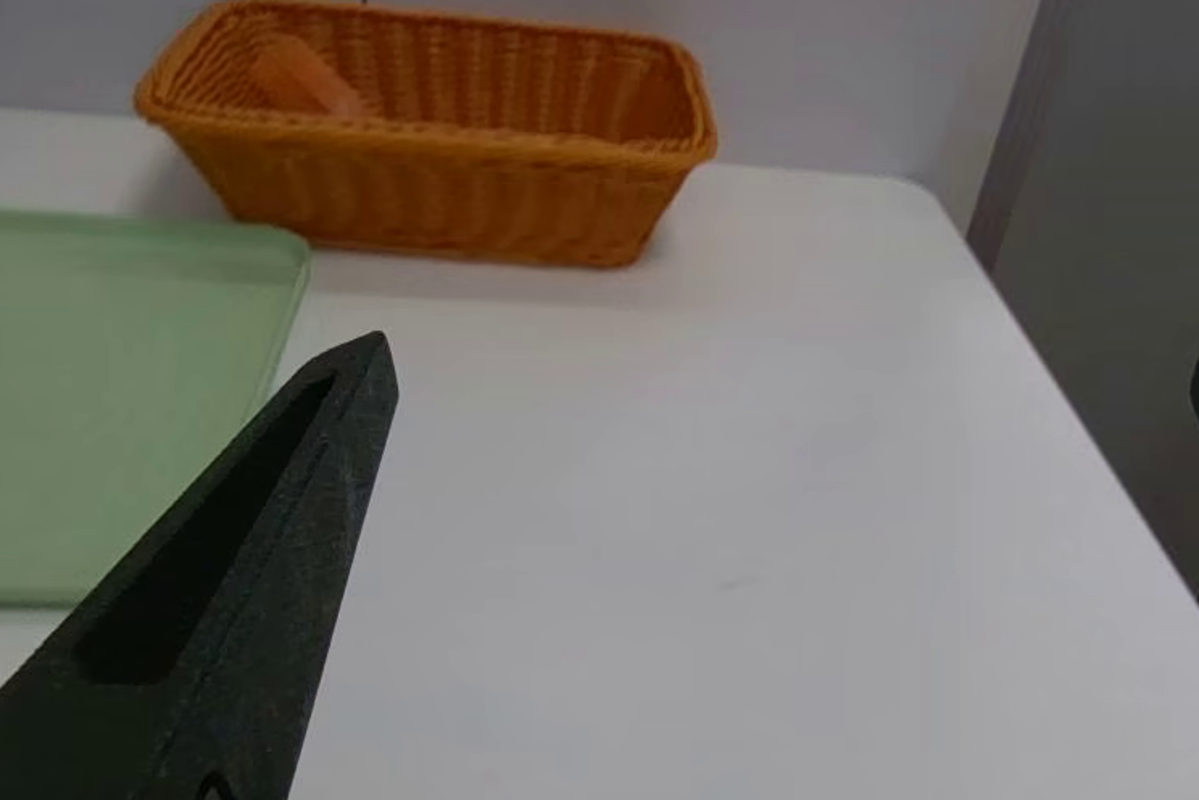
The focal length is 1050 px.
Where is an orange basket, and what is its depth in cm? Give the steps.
Position in the image: (435, 200)
Opposite edges: (133, 101), (700, 166)
Apparent span = √((700 − 133)² + (166 − 101)²) = 571 px
Physical span ≈ 27.1 cm
Distance = focal length × physical span ÷ apparent span = 1050 × 27.1 ÷ 571 = 49.8 cm
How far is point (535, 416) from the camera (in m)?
0.478
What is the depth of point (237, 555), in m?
0.083
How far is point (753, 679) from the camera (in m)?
0.376
